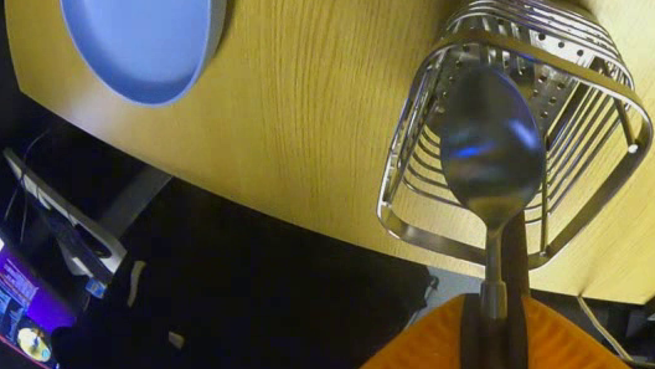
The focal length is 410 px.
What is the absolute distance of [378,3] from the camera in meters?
0.19

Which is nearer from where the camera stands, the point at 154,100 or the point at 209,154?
the point at 154,100

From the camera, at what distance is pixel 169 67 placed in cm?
29.4

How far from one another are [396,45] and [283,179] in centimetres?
16.6

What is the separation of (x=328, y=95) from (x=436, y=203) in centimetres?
11.4

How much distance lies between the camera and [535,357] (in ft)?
0.30

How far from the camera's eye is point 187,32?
0.26 meters

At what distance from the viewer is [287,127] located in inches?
11.40

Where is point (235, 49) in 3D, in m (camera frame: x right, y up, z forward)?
(-0.070, 0.099, 0.262)

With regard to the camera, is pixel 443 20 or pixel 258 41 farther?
pixel 258 41

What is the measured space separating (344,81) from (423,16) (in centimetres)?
6.9

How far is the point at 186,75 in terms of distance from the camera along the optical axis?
28.1cm

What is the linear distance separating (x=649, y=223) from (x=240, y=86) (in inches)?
12.09

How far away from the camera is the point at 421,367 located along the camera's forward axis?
9.8cm

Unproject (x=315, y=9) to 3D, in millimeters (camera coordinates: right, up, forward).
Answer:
(-14, 110, 213)

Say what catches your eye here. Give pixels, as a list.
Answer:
- wire cutlery holder [563, 78]
- metal spoon [490, 147]

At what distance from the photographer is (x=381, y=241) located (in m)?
0.33

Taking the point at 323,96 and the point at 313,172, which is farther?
the point at 313,172
